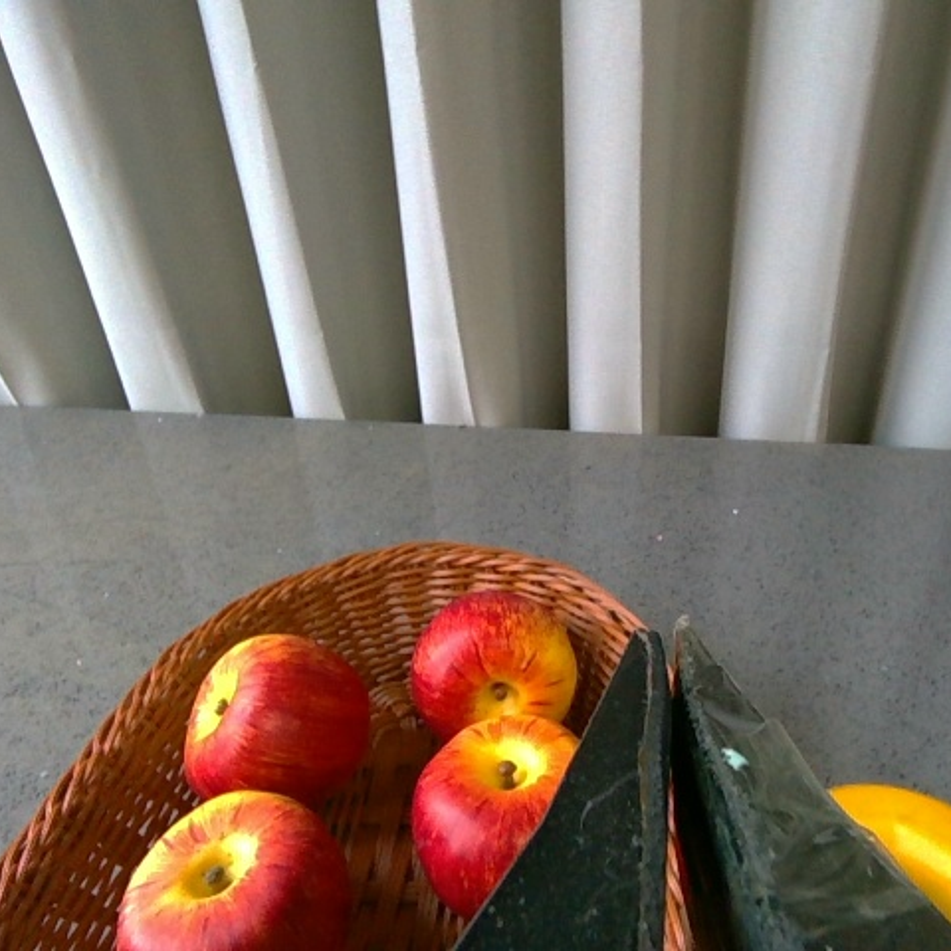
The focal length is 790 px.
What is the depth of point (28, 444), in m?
0.683
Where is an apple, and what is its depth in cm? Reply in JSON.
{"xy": [248, 872], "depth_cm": 25.5}
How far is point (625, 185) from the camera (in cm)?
56.1
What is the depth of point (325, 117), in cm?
58.4
